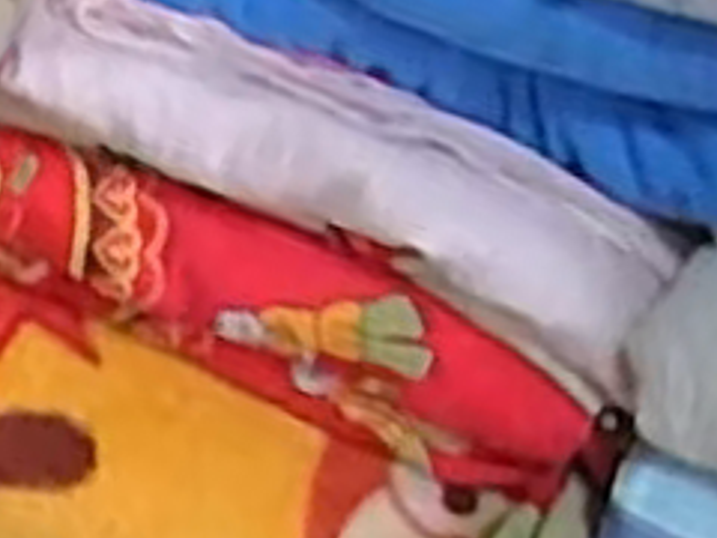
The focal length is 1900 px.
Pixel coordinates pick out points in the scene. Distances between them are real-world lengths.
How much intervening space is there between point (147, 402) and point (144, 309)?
42 mm

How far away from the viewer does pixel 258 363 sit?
0.770 m

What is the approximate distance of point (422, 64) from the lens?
733mm

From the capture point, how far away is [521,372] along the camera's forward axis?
0.749 meters

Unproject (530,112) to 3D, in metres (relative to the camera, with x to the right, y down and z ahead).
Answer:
(0.065, -0.060, 0.742)

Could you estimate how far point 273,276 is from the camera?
749 mm

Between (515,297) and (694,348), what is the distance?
0.227 feet

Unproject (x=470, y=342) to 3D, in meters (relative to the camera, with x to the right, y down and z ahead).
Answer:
(0.043, 0.028, 0.745)

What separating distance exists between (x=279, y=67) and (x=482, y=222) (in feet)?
0.324

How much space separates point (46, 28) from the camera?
716 millimetres

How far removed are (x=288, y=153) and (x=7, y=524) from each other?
190mm

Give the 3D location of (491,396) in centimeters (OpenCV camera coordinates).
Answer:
(5.2, 5.0, 75.6)

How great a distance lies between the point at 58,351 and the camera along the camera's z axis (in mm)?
779

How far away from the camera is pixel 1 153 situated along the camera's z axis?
0.719m

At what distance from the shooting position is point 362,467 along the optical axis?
2.631ft

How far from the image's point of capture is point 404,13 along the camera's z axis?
0.716 m
